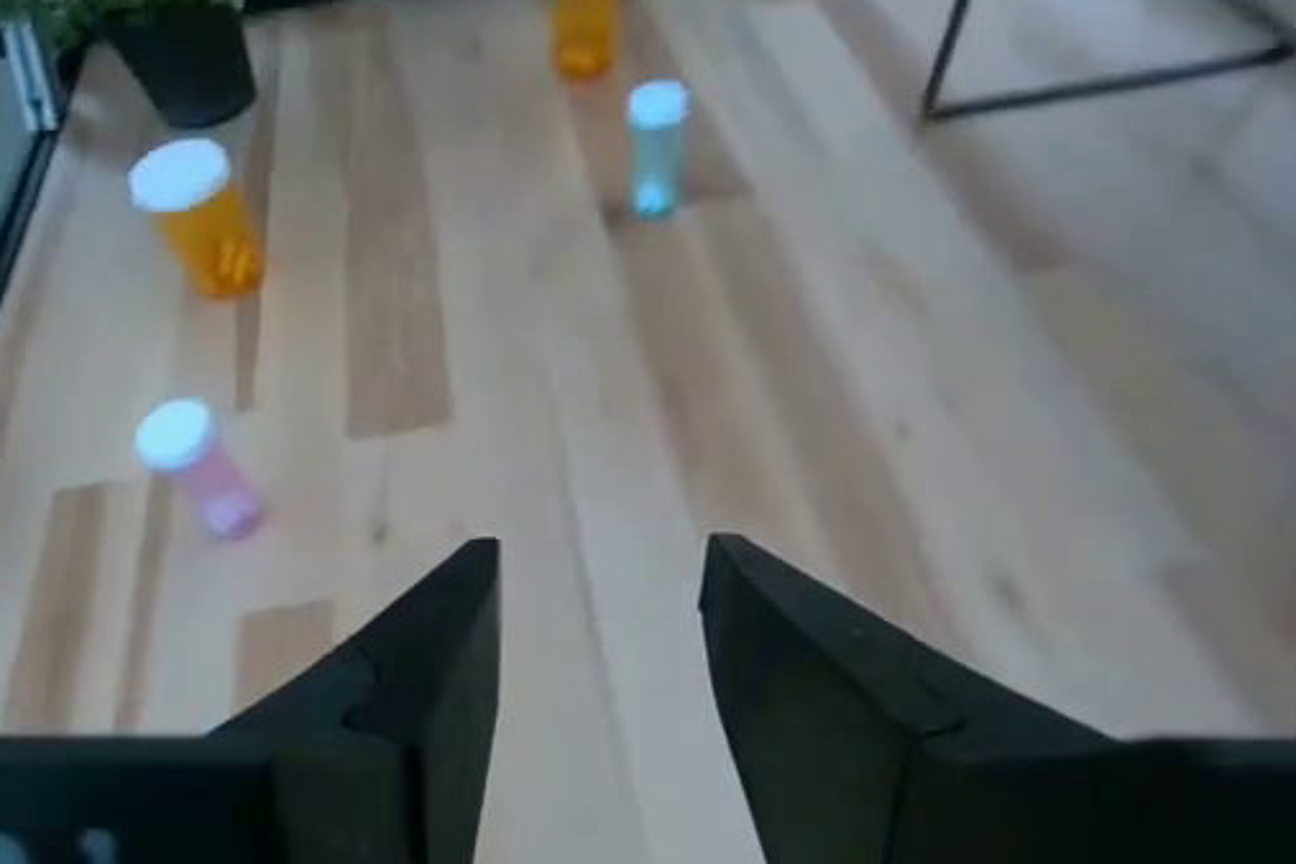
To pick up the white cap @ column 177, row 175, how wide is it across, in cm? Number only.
4.6

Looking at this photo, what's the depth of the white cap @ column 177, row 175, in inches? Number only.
14.7

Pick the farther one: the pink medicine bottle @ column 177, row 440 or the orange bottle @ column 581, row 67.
orange bottle

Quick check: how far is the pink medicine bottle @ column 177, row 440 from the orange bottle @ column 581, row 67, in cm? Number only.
34.7

